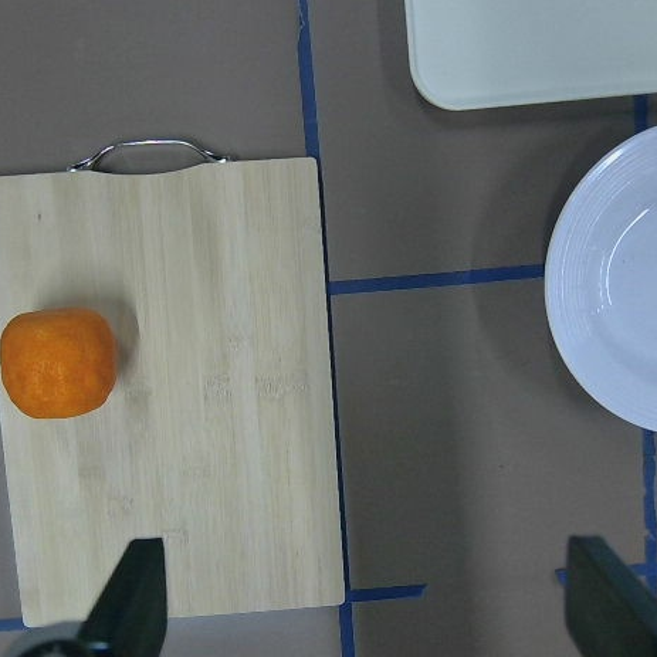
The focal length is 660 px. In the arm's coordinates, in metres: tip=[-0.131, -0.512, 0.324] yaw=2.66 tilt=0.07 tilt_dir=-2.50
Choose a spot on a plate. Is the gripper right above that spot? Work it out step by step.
Plate: at (653, 251)
Going straight down, the gripper lands at: (317, 374)
Error right in the image ≈ 0.251 m
Error up in the image ≈ 0.084 m
Image right, in the arm's axes = (cos(yaw), sin(yaw)) = (cos(2.66), sin(2.66)) = (-0.886, 0.463)
Image up, in the arm's axes = (-sin(yaw), cos(yaw)) = (-0.463, -0.886)
Move = error right * image right + error up * image up = 0.251 * (-0.886, 0.463) + 0.084 * (-0.463, -0.886) = (-0.261, 0.042) m
New position = tip + move = (-0.131, -0.512) + (-0.261, 0.042) = (-0.392, -0.470) m
Length of the move = sqrt((-0.261)^2 + 0.042^2) = 0.264 m
Lined up (within 0.02 m)? 0.264 >= 0.02, so no
